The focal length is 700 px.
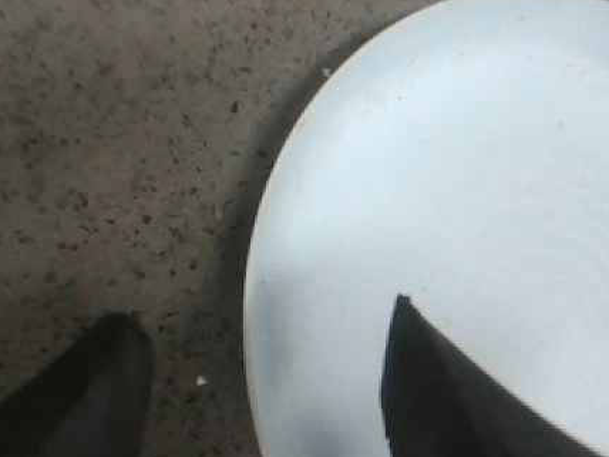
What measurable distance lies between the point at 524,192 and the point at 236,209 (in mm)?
84

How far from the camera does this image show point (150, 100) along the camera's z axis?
0.571 ft

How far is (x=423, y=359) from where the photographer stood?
0.363 ft

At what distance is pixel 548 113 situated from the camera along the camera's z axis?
0.210 m

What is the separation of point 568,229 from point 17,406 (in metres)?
0.165

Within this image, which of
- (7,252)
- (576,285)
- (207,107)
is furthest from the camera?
(576,285)

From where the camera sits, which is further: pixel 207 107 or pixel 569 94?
pixel 569 94

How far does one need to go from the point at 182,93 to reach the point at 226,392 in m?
0.076

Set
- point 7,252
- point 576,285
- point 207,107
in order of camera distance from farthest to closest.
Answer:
point 576,285 → point 207,107 → point 7,252

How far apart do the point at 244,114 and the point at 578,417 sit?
0.121 meters

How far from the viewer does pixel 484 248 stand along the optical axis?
0.195m

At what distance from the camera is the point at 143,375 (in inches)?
4.71

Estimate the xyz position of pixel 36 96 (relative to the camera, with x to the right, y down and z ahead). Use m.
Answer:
(-0.065, -0.032, 0.165)

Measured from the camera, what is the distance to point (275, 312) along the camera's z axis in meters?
0.163

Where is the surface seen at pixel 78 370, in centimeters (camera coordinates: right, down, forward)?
(-3.1, 2.0, 9.7)

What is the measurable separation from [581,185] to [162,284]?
12.6 centimetres

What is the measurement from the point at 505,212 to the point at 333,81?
67 millimetres

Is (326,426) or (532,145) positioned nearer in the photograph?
(326,426)

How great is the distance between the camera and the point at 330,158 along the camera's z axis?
0.564 feet

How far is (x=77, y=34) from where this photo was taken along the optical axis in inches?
6.73

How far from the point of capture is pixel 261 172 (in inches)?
7.10

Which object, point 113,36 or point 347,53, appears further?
point 347,53

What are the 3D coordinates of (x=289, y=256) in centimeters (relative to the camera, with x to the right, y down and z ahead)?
(-0.4, 0.7, 16.8)
